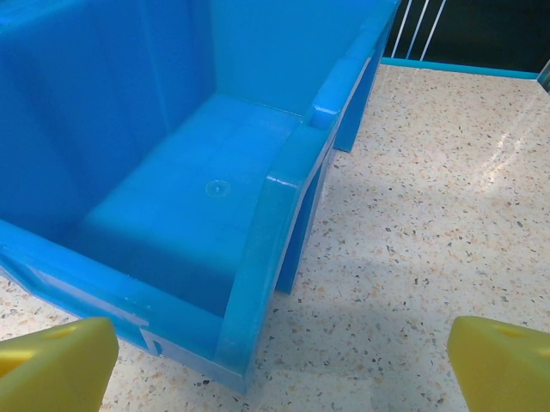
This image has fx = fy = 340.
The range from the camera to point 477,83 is 0.371 metres.
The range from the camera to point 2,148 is 0.154 metres.
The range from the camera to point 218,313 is 0.176 metres.
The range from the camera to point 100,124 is 0.201 metres.
